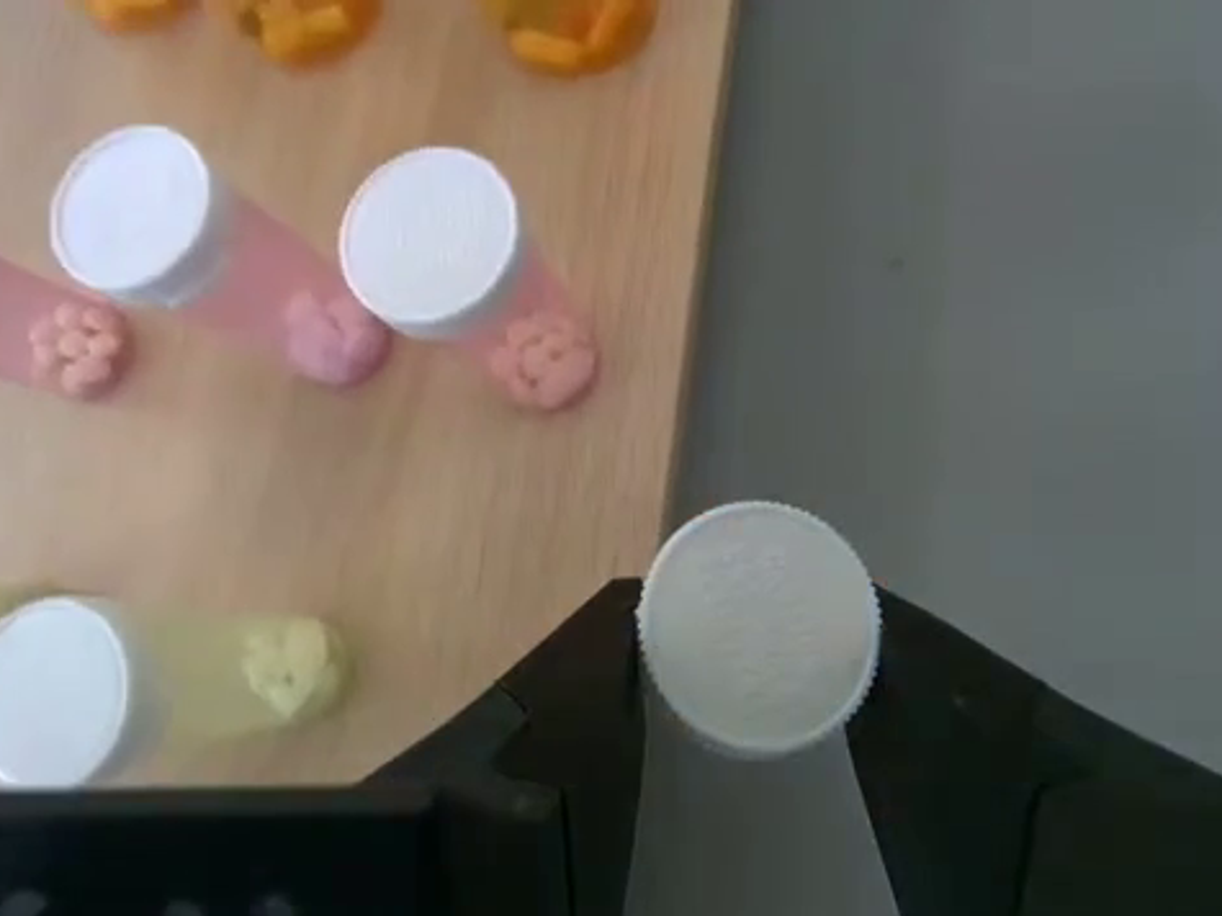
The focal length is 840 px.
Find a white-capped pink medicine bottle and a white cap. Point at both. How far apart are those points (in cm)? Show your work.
White-capped pink medicine bottle: pixel (165, 243), depth ≈ 12.0 cm
White cap: pixel (430, 227), depth ≈ 11.4 cm
Gap in the image plane ≈ 4.0 cm
Depth gap = 12.0 - 11.4 = 0.6 cm
Distance = √(gap in the image plane² + depth gap²) = √(4.0² + 0.6²) = 4.0 cm
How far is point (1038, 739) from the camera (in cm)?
6.5
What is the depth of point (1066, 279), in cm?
20.5
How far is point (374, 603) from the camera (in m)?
0.171
